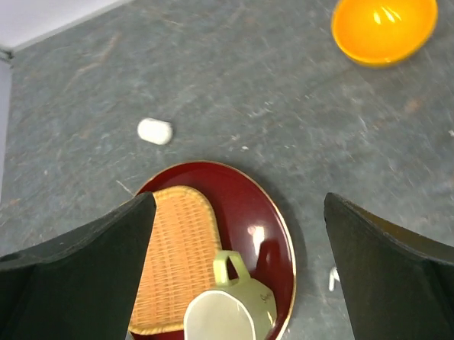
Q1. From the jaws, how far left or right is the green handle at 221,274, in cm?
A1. left by 2.1 centimetres

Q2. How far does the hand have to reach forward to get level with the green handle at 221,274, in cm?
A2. about 3.2 centimetres

